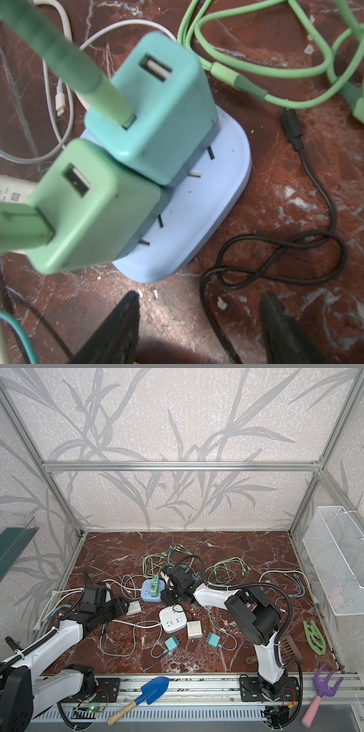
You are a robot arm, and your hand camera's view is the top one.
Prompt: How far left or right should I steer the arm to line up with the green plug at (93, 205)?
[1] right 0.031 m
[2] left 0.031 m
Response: 2

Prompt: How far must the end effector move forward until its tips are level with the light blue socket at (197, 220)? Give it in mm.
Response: 21 mm.

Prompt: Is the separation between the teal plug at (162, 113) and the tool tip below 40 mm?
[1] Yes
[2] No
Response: 2

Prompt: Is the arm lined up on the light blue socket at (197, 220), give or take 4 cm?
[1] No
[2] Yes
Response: 2

